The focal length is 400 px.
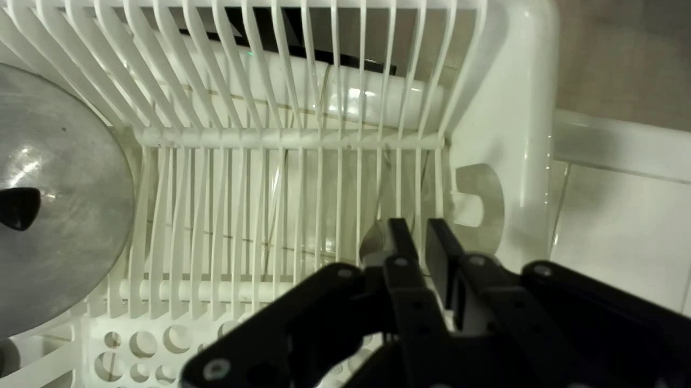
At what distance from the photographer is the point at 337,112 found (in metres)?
0.32

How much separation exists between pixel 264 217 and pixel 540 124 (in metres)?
0.21

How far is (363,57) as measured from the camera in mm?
230

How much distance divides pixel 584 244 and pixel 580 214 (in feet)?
0.08

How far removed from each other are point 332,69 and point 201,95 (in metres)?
0.11

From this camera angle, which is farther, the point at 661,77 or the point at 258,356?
the point at 661,77

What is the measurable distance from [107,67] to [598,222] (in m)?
0.37

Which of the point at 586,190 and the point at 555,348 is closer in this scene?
the point at 555,348

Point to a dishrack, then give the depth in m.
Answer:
(532, 124), 0.205 m

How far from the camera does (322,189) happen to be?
12.22 inches

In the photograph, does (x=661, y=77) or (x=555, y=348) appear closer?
(x=555, y=348)

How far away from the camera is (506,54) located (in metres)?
0.22

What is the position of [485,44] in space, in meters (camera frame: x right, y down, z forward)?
(0.078, -0.087, 0.224)

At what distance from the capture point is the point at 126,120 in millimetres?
299

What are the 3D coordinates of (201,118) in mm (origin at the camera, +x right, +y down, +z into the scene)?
(-115, -62, 310)

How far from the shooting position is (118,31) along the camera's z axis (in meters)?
0.22

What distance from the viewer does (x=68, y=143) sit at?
0.25 m

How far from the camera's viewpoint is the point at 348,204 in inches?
12.26
